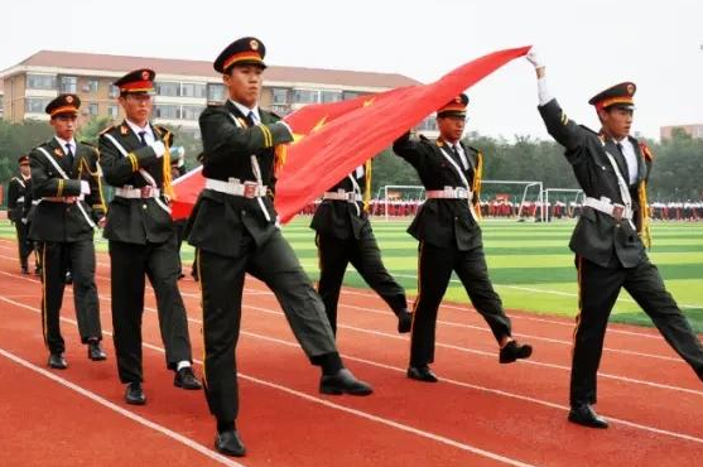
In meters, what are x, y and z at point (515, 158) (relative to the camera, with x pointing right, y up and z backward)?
(11.02, 5.12, -76.67)

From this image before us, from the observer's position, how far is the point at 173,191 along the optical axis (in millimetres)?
7718

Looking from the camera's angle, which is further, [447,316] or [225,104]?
[447,316]

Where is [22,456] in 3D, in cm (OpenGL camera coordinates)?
(-162, -109, -545)

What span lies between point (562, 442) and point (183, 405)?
89.8 inches

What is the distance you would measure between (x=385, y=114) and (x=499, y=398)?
6.63ft

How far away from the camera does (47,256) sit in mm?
8595

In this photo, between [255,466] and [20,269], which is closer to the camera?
[255,466]

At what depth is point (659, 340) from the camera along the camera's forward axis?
11029mm

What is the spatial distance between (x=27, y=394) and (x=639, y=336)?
21.2ft

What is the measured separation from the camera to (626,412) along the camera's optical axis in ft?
23.7

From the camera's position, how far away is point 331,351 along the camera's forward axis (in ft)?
21.3

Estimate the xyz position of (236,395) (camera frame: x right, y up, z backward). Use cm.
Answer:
(-58, -82, -569)

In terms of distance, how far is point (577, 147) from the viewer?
22.2ft

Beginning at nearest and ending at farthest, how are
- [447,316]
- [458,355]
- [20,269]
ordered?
[458,355] → [447,316] → [20,269]

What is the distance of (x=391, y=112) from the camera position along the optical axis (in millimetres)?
7604

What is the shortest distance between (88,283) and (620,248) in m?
3.98

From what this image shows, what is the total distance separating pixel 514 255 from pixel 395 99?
1817 cm

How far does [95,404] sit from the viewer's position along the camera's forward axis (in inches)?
271

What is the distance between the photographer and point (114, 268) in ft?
24.1

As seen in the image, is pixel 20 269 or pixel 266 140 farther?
pixel 20 269

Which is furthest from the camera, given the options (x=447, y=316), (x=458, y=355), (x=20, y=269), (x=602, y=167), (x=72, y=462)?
(x=20, y=269)

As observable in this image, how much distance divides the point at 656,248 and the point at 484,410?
79.9ft
